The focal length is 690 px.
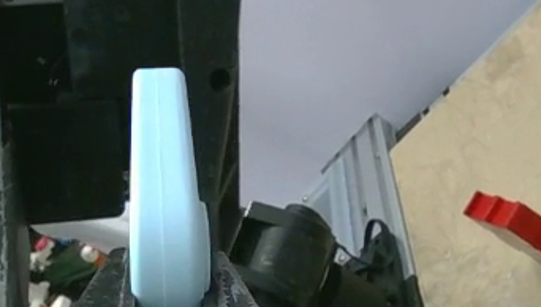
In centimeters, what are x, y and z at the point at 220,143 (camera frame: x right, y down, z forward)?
(-1.7, -0.3, 22.1)

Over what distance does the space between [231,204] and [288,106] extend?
1.814 feet

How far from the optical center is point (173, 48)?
0.238 meters

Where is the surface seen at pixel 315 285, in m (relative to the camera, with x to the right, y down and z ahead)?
(0.032, 0.099, 0.520)

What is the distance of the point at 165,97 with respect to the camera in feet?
0.449

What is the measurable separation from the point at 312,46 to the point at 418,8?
11.5 cm

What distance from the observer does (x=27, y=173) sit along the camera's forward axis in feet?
0.779

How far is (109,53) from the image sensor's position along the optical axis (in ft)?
0.770

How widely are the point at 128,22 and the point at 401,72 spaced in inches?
22.84

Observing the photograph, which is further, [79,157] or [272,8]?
[272,8]

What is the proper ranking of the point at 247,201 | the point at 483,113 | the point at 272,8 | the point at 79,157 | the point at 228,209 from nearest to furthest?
1. the point at 79,157
2. the point at 228,209
3. the point at 483,113
4. the point at 272,8
5. the point at 247,201

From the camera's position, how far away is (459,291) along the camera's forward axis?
53.9 cm

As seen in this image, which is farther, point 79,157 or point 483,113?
point 483,113

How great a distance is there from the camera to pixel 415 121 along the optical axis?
2.586 feet

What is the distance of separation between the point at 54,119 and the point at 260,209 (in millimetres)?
314

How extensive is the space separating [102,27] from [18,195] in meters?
0.064

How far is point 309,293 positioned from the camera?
0.513 m

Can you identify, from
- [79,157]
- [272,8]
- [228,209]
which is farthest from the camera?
[272,8]

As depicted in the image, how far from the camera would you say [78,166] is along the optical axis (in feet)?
0.802

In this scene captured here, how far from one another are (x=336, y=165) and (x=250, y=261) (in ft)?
1.105

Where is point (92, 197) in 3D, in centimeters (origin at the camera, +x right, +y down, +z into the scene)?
(-6.7, 1.6, 25.0)

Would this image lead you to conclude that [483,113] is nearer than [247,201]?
Yes

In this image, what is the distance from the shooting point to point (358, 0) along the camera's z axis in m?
0.738
